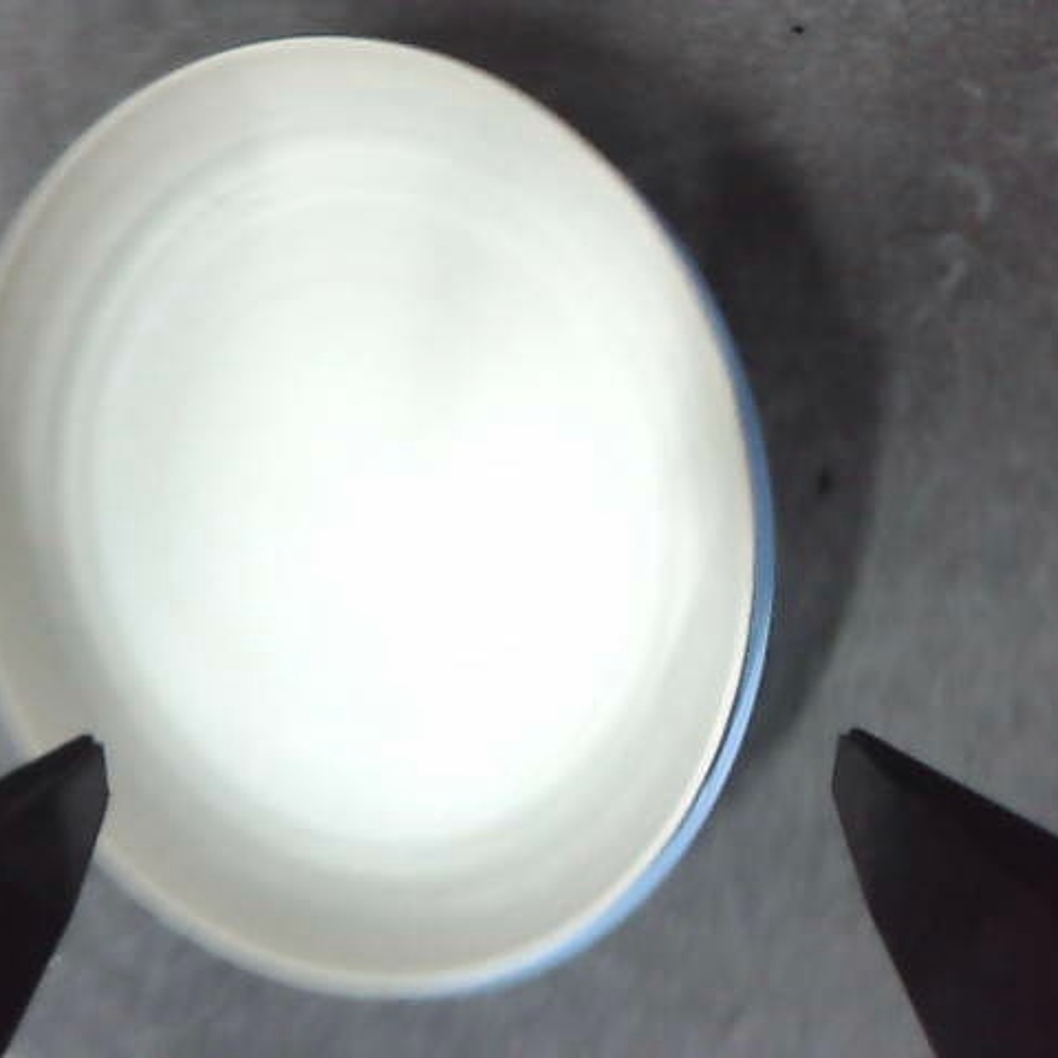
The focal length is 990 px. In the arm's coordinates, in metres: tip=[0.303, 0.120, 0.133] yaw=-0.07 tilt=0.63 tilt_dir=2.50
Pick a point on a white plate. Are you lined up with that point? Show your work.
White plate: at (355, 497)
Spot straight below the gripper: (697, 663)
Offset right in the image: about -0.090 m
Offset up in the image: about 0.031 m
Image right, in the arm's axes = (cos(yaw), sin(yaw)) = (cos(-0.07), sin(-0.07)) = (0.998, -0.070)
Image up, in the arm's axes = (-sin(yaw), cos(yaw)) = (0.070, 0.998)
Move = offset right * image right + offset up * image up = -0.090 * (0.998, -0.070) + 0.031 * (0.070, 0.998) = (-0.088, 0.037) m
Goal = tip + move = (0.303, 0.120) + (-0.088, 0.037) = (0.215, 0.157) m
Distance to move = sqrt((-0.088)^2 + 0.037^2) = 0.095 m
Lined up (within 0.02 m)? 0.095 >= 0.02, so no
